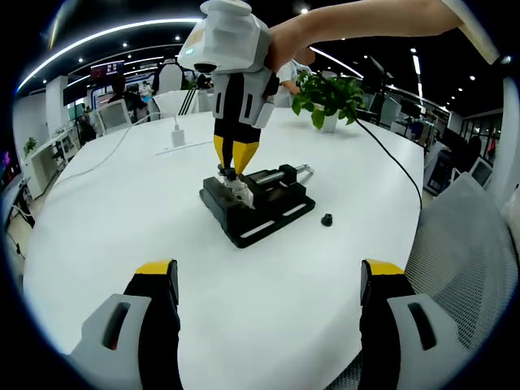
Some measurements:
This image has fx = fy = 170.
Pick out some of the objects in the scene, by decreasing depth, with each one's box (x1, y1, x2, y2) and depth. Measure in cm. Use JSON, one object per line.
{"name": "computer monitor", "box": [361, 56, 387, 93], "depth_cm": 170.3}
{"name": "green potted plant", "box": [292, 72, 364, 132], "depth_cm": 64.6}
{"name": "white power adapter", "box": [171, 117, 185, 148], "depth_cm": 44.2}
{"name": "black bench vise", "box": [200, 165, 315, 248], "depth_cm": 25.3}
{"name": "small black knob", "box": [321, 214, 333, 227], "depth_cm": 24.4}
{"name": "small black knob", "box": [224, 168, 237, 181], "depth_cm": 22.1}

